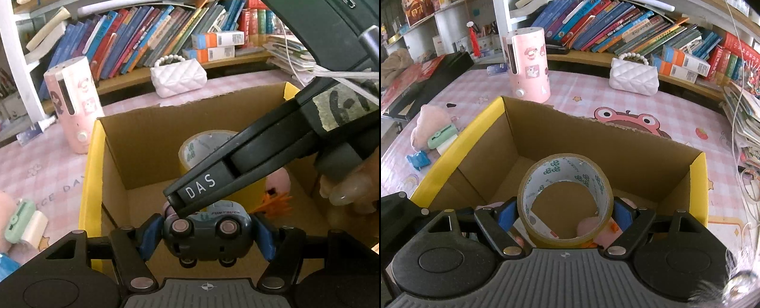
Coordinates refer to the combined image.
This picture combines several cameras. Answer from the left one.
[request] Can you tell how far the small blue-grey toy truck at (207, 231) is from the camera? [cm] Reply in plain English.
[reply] The depth of the small blue-grey toy truck at (207, 231) is 11.8 centimeters.
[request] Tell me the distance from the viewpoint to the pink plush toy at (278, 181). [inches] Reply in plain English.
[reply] The pink plush toy at (278, 181) lies at roughly 9.0 inches from the camera.
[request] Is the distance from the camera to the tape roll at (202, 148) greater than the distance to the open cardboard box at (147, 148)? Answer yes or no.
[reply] No.
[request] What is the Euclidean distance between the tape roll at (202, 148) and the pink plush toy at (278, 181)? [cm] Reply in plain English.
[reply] The Euclidean distance from the tape roll at (202, 148) to the pink plush toy at (278, 181) measures 9.0 centimeters.
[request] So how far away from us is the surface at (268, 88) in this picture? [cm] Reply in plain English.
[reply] The distance from the camera to the surface at (268, 88) is 25.6 centimeters.
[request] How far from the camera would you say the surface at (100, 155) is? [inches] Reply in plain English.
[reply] Relative to the camera, the surface at (100, 155) sits at a depth of 8.1 inches.
